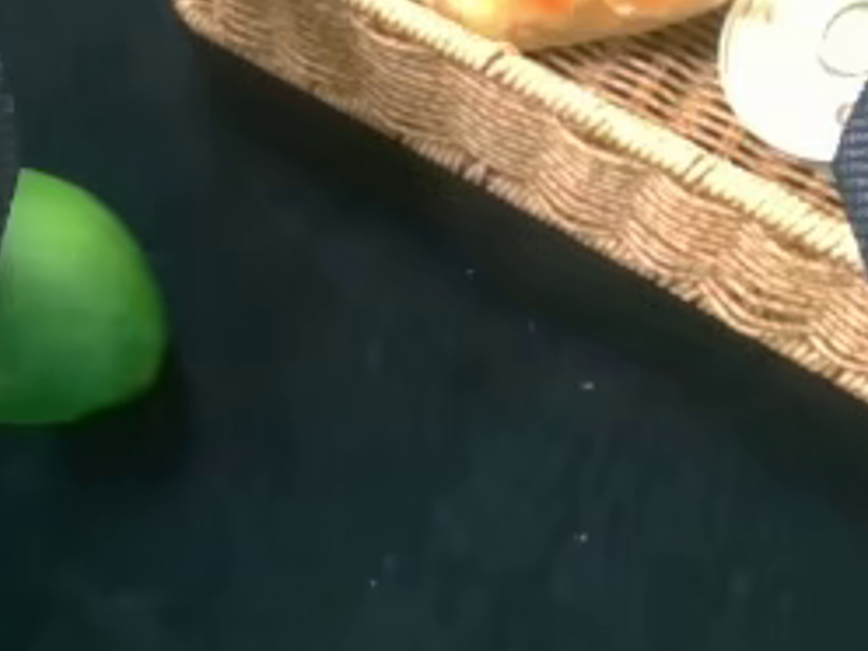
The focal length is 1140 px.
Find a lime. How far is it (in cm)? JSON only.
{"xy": [61, 302], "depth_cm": 27.4}
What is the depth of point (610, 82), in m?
0.352
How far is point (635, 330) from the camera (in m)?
0.318
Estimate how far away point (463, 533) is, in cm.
29.5
